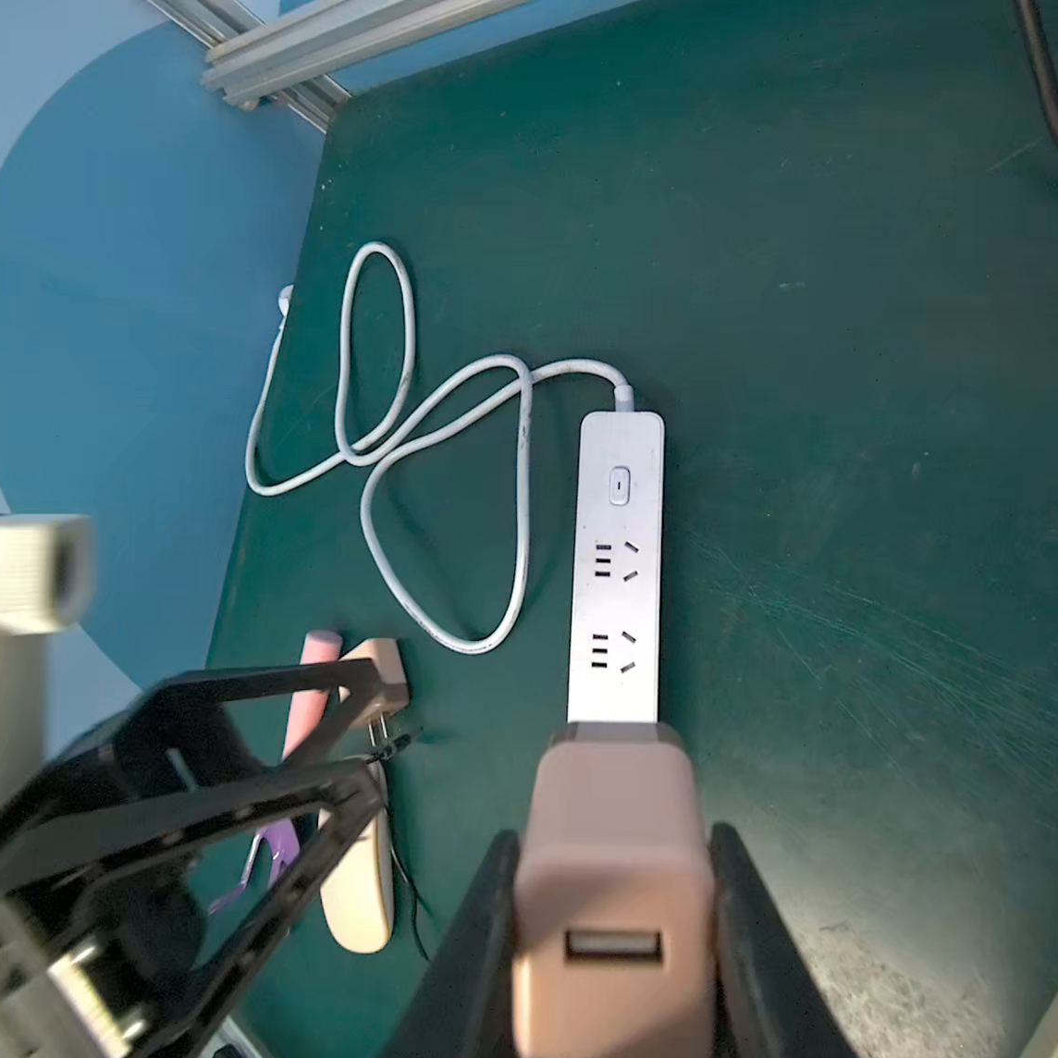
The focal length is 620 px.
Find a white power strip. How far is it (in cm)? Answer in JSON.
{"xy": [616, 595], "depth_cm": 31.5}
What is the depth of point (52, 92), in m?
0.471
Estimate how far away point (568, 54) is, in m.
0.438
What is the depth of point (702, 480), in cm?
33.4
